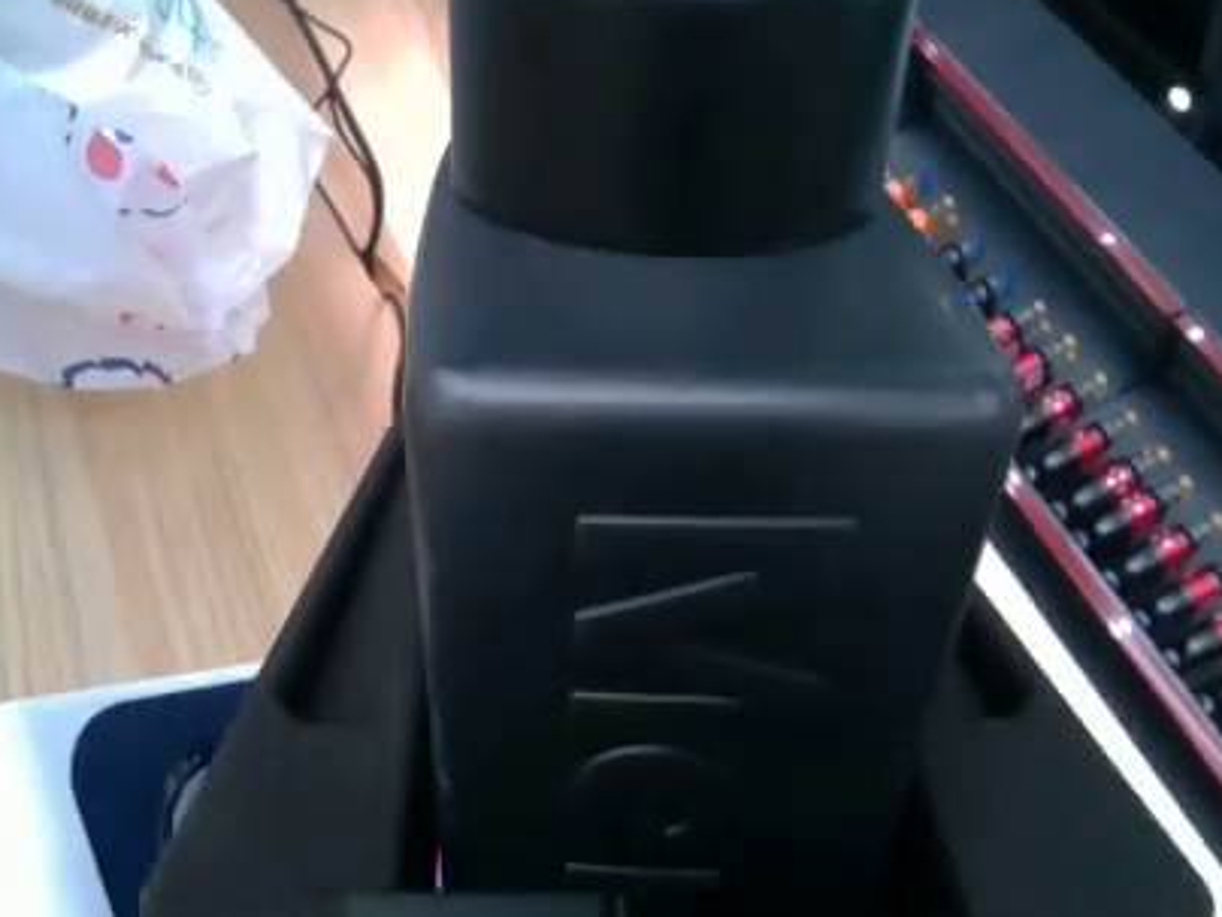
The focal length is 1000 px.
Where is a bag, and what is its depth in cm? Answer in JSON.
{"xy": [1, 192], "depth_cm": 17.2}
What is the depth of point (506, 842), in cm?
7.4
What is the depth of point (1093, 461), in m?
2.541
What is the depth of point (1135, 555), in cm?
240.4
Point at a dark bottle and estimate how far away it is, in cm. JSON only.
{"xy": [1172, 543], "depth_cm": 239.6}
